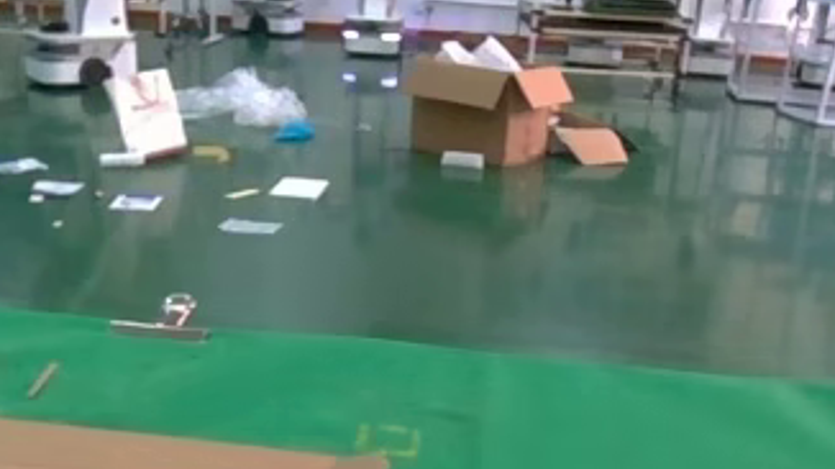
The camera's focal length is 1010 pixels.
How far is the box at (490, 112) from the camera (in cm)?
409.2
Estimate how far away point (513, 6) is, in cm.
575.9
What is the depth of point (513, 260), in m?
3.100
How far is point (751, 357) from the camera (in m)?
2.579
